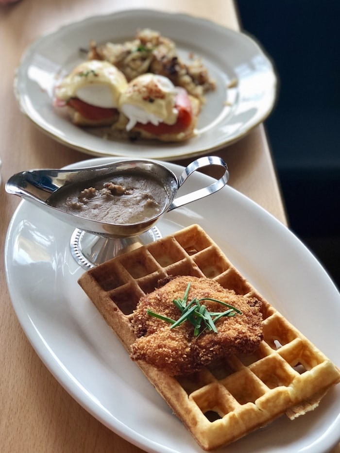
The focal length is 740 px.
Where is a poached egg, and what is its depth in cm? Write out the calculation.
Position in the image: (93, 84)
Opposite edges: (57, 88), (127, 82)
Size in pixels = √((127 − 57)² + (88 − 82)²) = 70 px
Physical size ≈ 7.1 cm
Depth = focal length × physical size / size in pixels = 740 × 7.1 / 70 = 75.1 cm
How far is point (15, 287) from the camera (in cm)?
53.7
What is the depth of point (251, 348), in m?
0.498
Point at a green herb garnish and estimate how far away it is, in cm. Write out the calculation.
Position in the image: (197, 313)
Opposite edges: (146, 312), (241, 314)
Size in pixels = √((241 − 146)² + (314 − 312)²) = 95 px
Physical size ≈ 6.3 cm
Depth = focal length × physical size / size in pixels = 740 × 6.3 / 95 = 49.1 cm
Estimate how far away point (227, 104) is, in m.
0.804
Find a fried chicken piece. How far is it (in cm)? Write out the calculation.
Position in the image: (182, 337)
Opposite edges: (136, 334), (261, 318)
Size in pixels = √((261 − 136)² + (334 − 318)²) = 126 px
Physical size ≈ 8.4 cm
Depth = focal length × physical size / size in pixels = 740 × 8.4 / 126 = 49.3 cm
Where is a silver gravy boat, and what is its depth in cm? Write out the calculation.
Position in the image: (110, 233)
Opposite edges: (9, 192), (225, 185)
Size in pixels = √((225 − 9)² + (192 − 185)²) = 216 px
Physical size ≈ 16.9 cm
Depth = focal length × physical size / size in pixels = 740 × 16.9 / 216 = 57.9 cm
